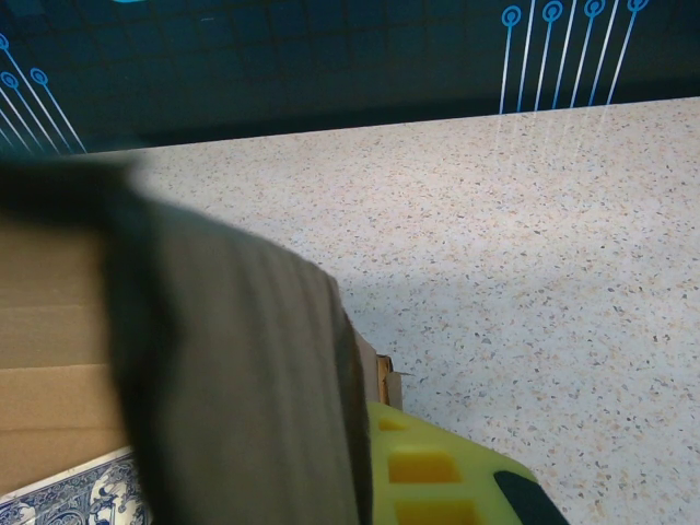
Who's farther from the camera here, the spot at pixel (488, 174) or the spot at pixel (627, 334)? spot at pixel (488, 174)
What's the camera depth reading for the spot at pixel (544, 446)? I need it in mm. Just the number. 212
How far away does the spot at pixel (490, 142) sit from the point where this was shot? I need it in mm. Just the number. 409
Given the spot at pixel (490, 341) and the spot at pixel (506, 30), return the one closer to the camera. spot at pixel (490, 341)
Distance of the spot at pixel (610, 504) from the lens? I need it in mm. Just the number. 191
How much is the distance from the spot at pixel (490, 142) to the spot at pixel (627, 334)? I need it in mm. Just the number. 227
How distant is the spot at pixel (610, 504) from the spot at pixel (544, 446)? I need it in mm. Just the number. 34
